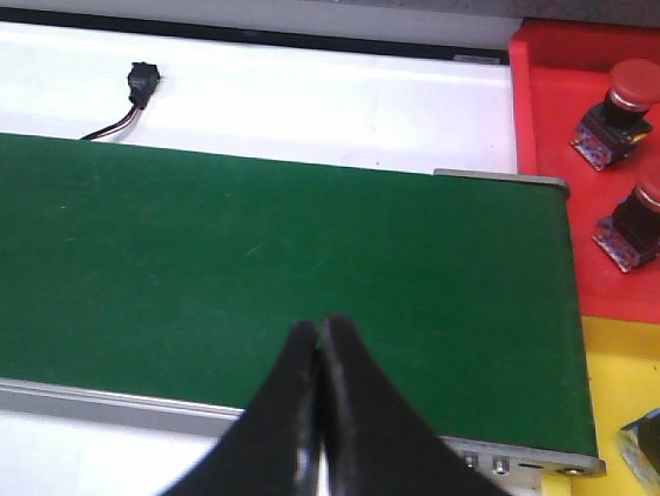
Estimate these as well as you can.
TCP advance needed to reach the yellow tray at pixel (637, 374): 0.19 meters
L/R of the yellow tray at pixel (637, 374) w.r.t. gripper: right
